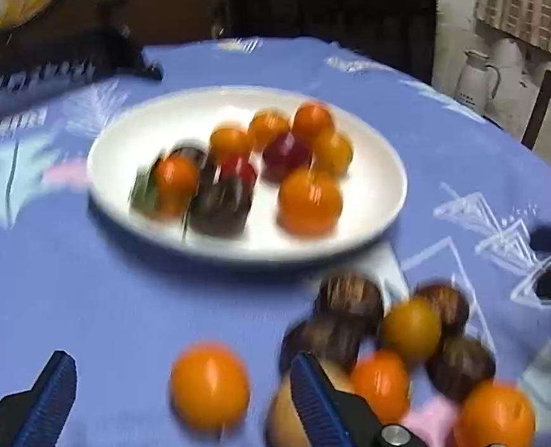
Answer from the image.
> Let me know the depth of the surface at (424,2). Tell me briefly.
Maybe 141.2 cm.
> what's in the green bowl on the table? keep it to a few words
Bowl is white; it holds mixed fruit
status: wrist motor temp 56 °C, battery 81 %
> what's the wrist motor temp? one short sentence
The wrist motor temp is 56 °C.
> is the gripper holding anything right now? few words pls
Doesn't look like it
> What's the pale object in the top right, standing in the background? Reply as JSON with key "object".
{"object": "white jug or pitcher with a handle"}
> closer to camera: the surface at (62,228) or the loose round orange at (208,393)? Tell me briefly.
The loose round orange at (208,393) is closest.
